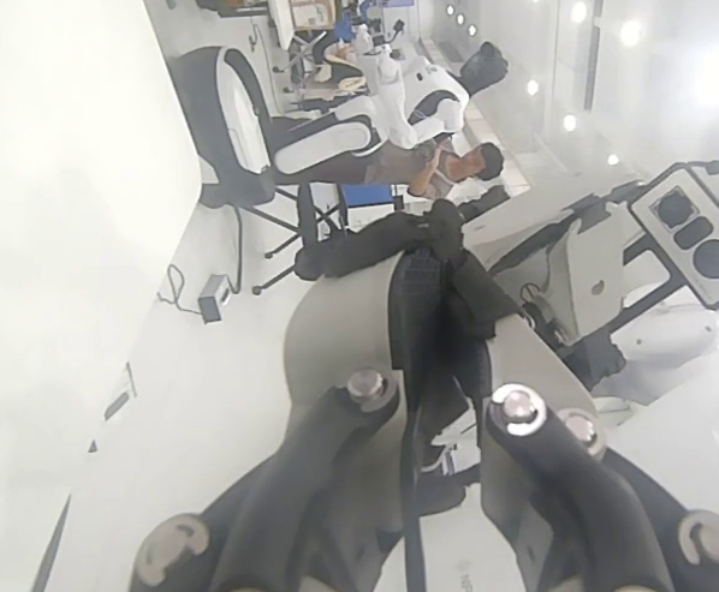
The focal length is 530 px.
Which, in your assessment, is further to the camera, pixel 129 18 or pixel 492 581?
pixel 129 18

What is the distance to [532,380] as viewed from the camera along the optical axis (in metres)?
0.097

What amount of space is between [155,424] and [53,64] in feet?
5.891

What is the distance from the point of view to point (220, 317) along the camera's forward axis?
2.644 metres

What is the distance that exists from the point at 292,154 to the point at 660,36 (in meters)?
3.853

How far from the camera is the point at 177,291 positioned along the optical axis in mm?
2407

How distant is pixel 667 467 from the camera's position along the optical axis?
37.3cm

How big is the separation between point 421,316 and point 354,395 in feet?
0.113

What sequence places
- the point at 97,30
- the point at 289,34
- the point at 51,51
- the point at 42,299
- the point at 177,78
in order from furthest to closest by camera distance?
1. the point at 177,78
2. the point at 289,34
3. the point at 97,30
4. the point at 51,51
5. the point at 42,299

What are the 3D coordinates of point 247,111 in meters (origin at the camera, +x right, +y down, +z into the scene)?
(-0.477, -0.863, 2.561)

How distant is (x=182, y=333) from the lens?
240.1cm

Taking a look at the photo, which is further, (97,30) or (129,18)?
(129,18)

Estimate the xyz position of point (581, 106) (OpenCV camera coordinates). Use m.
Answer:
(2.637, -2.242, 5.782)

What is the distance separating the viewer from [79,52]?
0.503 meters

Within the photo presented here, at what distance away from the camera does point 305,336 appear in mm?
125

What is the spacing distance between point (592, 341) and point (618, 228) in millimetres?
46

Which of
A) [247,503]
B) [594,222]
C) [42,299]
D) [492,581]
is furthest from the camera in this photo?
[42,299]

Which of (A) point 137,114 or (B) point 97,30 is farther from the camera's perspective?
(A) point 137,114

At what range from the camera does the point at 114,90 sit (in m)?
0.559

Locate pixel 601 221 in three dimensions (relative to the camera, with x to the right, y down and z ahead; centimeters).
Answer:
(6.7, -2.1, 13.6)

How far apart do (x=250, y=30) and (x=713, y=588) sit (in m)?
4.511

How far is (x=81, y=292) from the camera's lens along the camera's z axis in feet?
1.509

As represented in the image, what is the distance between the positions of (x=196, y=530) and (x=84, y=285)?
42.2cm
